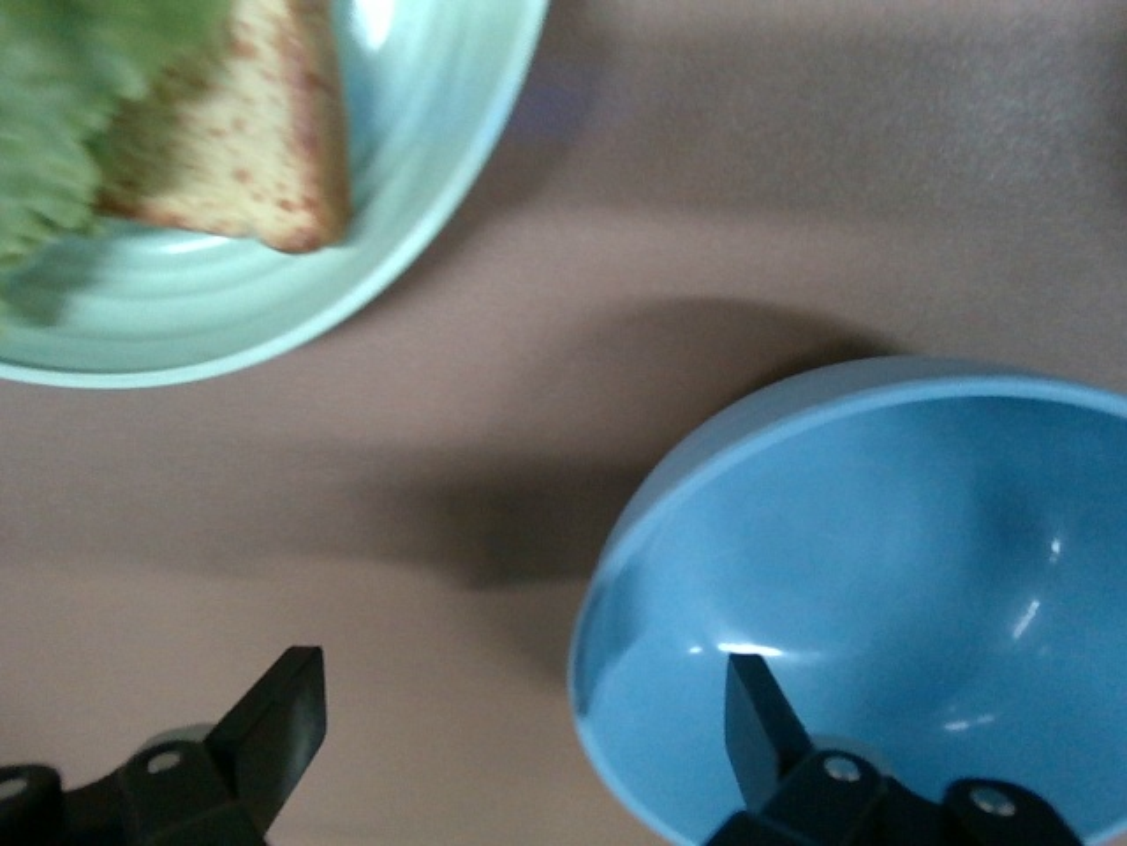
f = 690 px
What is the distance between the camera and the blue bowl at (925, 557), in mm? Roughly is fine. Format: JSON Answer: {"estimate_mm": 179}
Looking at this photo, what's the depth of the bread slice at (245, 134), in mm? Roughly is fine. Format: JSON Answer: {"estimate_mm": 120}
